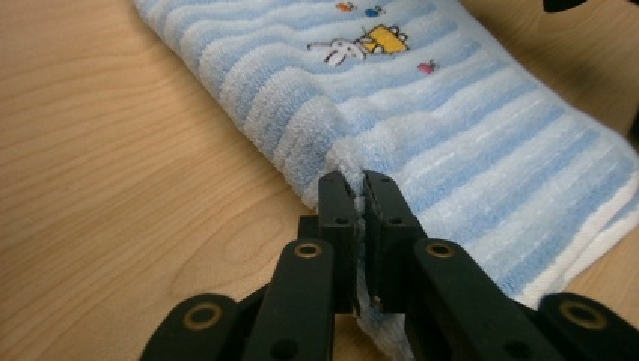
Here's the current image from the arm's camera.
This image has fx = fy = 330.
camera depth of the spot at pixel (x=32, y=184):
4.7 inches
the spot at pixel (x=32, y=184) to the spot at pixel (x=26, y=310) dist:
1.9 inches
the spot at pixel (x=311, y=257) to the spot at pixel (x=308, y=140) dist:
1.8 inches
depth order the spot at pixel (x=184, y=280) vs the spot at pixel (x=311, y=257) - farther:
The spot at pixel (x=184, y=280)
the spot at pixel (x=32, y=241) depth:
4.3 inches
sensor-to-spot at pixel (x=308, y=140) distance:
4.1 inches
distance camera to the spot at pixel (x=68, y=276):
4.1 inches
the spot at pixel (x=184, y=280) → the spot at pixel (x=68, y=276) length:
1.4 inches
